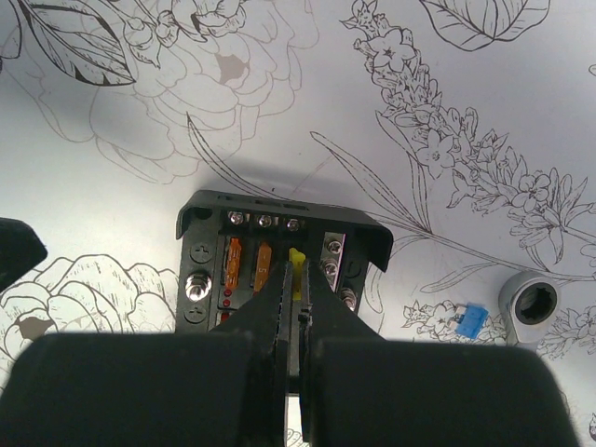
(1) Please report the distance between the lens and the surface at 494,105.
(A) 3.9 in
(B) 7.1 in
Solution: B
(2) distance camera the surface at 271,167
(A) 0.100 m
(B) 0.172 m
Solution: B
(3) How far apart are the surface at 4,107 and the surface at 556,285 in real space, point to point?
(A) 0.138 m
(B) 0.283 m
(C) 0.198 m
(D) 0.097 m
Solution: B
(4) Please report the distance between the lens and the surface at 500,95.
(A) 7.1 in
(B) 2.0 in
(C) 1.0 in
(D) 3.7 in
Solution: A
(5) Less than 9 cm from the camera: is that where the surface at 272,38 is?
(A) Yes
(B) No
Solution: B
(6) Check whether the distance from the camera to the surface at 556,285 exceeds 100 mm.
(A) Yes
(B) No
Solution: A
